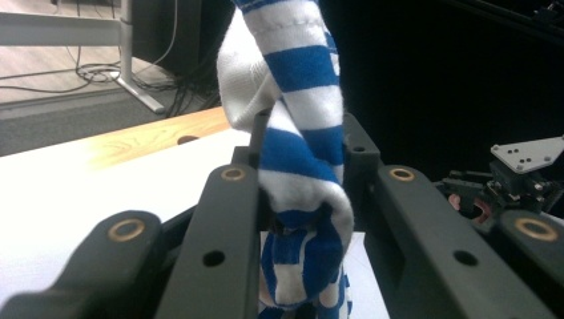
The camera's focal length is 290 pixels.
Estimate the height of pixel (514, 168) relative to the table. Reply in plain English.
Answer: Its height is 17.9cm.
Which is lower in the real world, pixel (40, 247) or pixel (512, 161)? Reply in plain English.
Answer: Pixel (40, 247) is lower.
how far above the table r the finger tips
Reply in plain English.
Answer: I'd estimate 23.0cm.
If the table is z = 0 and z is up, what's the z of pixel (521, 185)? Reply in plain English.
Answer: Its height is 16.2cm.
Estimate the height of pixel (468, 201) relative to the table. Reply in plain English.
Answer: It's 9.8cm up.
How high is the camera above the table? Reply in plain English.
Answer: It's 28.4cm up.
